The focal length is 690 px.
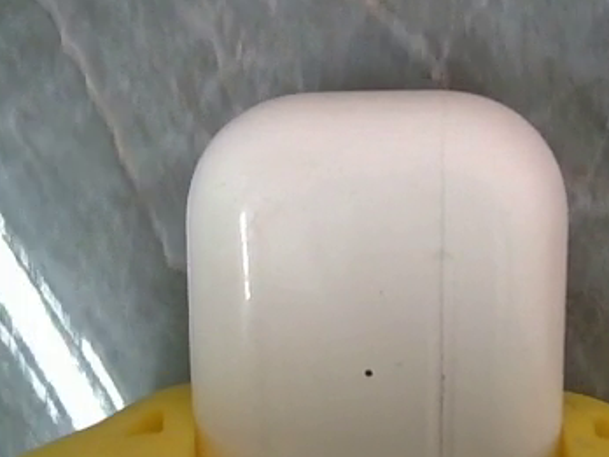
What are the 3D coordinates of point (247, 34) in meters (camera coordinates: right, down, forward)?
(-0.008, -0.026, 0.091)

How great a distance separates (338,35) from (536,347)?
0.047 m

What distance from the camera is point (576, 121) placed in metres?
0.088

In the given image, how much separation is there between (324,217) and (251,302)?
1.2 cm

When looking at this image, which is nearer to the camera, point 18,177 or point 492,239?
point 492,239

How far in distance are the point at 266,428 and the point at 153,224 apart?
3.4cm

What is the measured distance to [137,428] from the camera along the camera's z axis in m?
0.086

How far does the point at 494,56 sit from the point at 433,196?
2.9 cm

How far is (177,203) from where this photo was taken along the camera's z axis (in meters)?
0.096

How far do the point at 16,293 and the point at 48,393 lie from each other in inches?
0.58

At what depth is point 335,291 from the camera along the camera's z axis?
0.073 m

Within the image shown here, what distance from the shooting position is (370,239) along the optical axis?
0.235 ft

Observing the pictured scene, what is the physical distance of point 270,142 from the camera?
0.074 meters

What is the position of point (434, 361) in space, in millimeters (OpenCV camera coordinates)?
(14, 14, 72)

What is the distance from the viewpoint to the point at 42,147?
0.317 ft

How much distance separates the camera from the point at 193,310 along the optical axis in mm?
81

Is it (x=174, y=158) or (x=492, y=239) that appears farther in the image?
(x=174, y=158)

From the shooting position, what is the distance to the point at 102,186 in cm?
9.7

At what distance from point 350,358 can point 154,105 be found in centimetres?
4.4

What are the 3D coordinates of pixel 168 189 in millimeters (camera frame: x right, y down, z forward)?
(-18, -5, 96)
